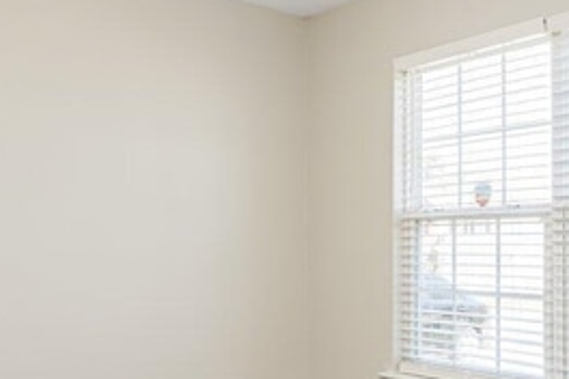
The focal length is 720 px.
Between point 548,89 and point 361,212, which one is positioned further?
point 361,212

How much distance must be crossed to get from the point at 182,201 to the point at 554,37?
6.07 ft

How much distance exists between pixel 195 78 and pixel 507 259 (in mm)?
1761

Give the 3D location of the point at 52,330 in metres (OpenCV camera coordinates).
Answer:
(-1.01, 0.62, 3.09)

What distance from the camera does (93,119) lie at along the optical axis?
330 cm

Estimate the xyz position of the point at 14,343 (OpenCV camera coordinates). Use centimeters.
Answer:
(-113, 65, 298)

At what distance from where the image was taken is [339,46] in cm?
394

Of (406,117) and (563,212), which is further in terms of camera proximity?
(406,117)

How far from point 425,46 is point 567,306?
4.55 feet

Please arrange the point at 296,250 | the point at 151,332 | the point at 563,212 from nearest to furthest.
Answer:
the point at 563,212 → the point at 151,332 → the point at 296,250

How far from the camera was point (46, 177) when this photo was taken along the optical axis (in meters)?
3.13

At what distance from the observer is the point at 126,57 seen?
3428 mm

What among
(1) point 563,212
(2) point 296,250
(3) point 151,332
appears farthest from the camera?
(2) point 296,250

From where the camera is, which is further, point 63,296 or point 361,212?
point 361,212

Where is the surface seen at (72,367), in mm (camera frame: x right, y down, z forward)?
(-940, 791, 3135)

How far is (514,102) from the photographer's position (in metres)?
3.08

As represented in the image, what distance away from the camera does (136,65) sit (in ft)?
11.4

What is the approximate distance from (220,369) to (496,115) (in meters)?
1.84

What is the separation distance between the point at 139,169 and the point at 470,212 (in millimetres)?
1560

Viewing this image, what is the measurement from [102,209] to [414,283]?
1.53 m

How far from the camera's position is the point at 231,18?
383 cm

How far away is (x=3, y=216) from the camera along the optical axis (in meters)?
3.00

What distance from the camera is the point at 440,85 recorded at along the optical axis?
3421 mm
